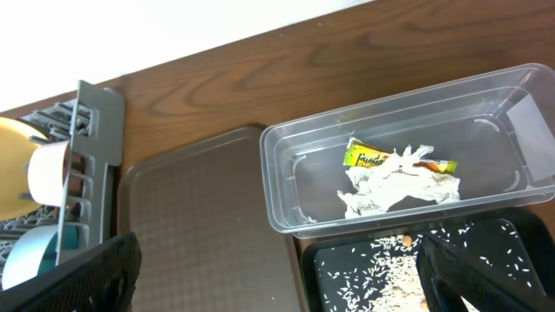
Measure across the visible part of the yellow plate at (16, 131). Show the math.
True span: about 17.0 cm
Edges: (22, 123), (22, 214)
Apparent span = 214 - 123 = 91 px
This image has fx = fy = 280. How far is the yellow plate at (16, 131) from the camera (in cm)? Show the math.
Depth = focal length * true span / apparent span = 280 * 17.0 / 91 = 52.3 cm
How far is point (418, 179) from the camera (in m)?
0.352
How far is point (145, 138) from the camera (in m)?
0.547
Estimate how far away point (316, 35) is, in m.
0.503
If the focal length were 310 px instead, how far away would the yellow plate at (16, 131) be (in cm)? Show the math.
Depth = focal length * true span / apparent span = 310 * 17.0 / 91 = 57.9 cm
